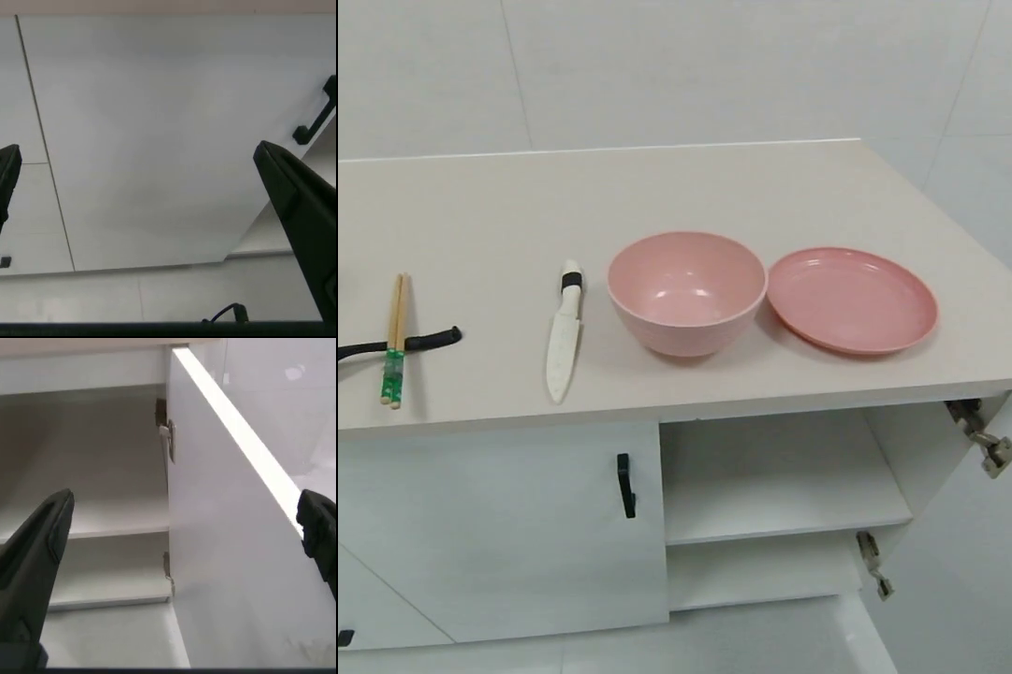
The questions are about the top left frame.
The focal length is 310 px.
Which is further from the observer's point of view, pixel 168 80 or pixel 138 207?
pixel 138 207

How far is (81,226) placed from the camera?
560 mm

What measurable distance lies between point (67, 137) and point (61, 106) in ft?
0.166

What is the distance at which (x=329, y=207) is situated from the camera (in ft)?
0.332

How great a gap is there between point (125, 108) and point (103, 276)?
623 millimetres

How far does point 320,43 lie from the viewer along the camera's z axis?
340 mm

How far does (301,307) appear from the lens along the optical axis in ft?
2.919

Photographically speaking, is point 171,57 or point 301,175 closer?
point 301,175

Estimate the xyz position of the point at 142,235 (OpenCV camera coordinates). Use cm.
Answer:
(-5.5, 13.5, 62.0)

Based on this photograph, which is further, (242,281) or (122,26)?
(242,281)

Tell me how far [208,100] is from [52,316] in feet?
2.284

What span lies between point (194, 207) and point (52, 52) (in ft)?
1.214

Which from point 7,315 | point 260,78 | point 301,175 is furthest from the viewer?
point 7,315

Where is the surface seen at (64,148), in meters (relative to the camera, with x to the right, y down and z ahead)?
(-0.140, -0.026, 0.397)

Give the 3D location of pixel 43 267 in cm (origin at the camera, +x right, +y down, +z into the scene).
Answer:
(-29.4, 23.5, 68.2)

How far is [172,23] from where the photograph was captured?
11.32 inches

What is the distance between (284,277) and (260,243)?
0.181 meters

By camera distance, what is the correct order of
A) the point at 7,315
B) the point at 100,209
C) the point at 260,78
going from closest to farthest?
1. the point at 260,78
2. the point at 100,209
3. the point at 7,315

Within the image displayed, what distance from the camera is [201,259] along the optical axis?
778mm

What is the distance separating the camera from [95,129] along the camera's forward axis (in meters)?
0.379

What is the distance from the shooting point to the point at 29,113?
0.341 m

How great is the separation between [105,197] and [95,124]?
0.162 metres

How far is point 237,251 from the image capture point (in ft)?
2.691
